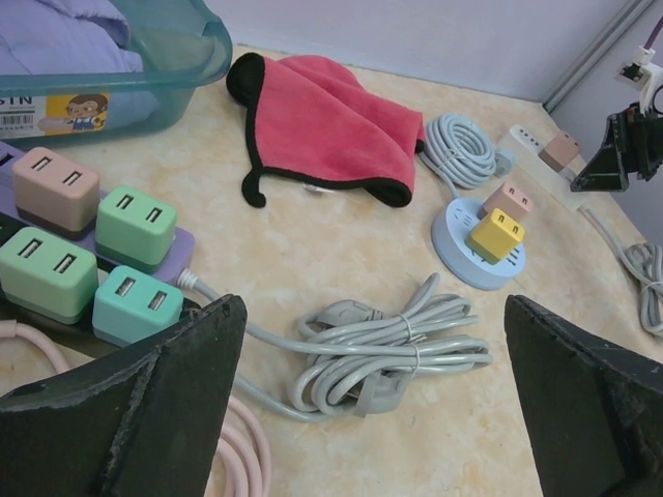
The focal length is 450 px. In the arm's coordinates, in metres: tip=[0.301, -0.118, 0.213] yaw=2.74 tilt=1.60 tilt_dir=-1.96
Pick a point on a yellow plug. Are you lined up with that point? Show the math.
Yellow plug: at (495, 237)
Going straight down, the gripper lands at: (254, 460)
Error right in the image ≈ 0.192 m
Error up in the image ≈ 0.220 m
Image right, in the arm's axes = (cos(yaw), sin(yaw)) = (cos(2.74), sin(2.74)) = (-0.920, 0.391)
Image up, in the arm's axes = (-sin(yaw), cos(yaw)) = (-0.391, -0.920)
Move = error right × image right + error up × image up = 0.192 × (-0.920, 0.391) + 0.220 × (-0.391, -0.920) = (-0.263, -0.127) m
New position = tip + move = (0.301, -0.118) + (-0.263, -0.127) = (0.038, -0.245) m
Distance to move = √((-0.263)² + (-0.127)²) = 0.292 m
Lined up (within 0.02 m)? 0.292 ≥ 0.02, so no
